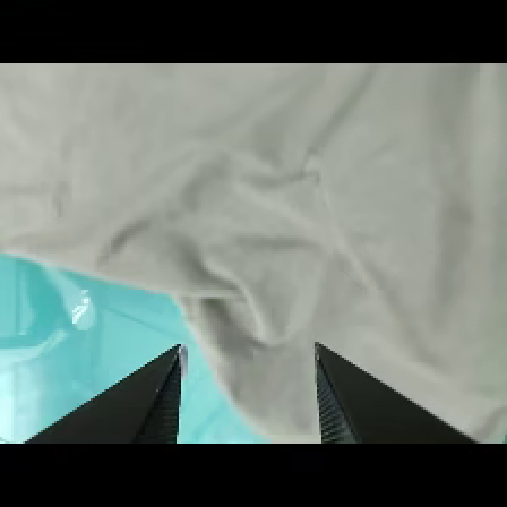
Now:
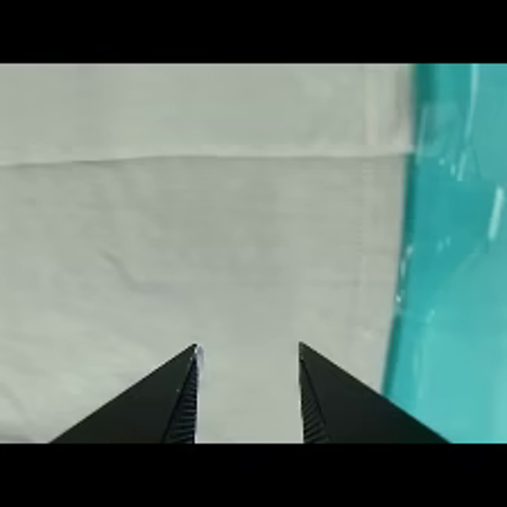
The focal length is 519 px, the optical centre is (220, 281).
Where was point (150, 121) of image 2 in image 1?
[451, 111]
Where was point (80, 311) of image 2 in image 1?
[289, 282]
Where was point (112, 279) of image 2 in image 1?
[338, 259]
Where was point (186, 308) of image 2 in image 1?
[410, 308]
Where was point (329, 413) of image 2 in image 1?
on the gripper
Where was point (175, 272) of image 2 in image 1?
[412, 269]
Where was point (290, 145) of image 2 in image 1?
out of view
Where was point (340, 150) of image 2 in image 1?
out of view
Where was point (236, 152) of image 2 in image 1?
out of view
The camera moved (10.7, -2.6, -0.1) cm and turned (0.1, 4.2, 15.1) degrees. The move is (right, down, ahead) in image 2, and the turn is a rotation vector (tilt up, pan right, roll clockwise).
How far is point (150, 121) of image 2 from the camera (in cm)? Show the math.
Match in image 1: (451, 111)
Lens distortion: small
Corrected for the turn = (451, 111) rotated by (-0.1, -4.2, -15.1) degrees = (357, 68)
Shift in x = 357 − 150 = 207 px
Pixels from centre = 357 − 220 = 137 px
Depth = (focal length × move right − pixels from centre × move ahead) ÷ shift = (519 × 10.7 − 137 × (-0.1)) ÷ 207 = (5553.3 − (-13.7)) ÷ 207 = 5567 ÷ 207 = 26.9 cm
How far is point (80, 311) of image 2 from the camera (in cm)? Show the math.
Match in image 1: (289, 282)
Lens distortion: small
Corrected for the turn = (289, 282) rotated by (-0.1, -4.2, -15.1) degrees = (249, 270)
Shift in x = 249 − 80 = 169 px
Pixels from centre = 249 − 220 = 29 px
Depth = (focal length × move right − pixels from centre × move ahead) ÷ shift = (519 × 10.7 − 29 × (-0.1)) ÷ 169 = (5553.3 − (-2.9)) ÷ 169 = 5556.2 ÷ 169 = 32.9 cm
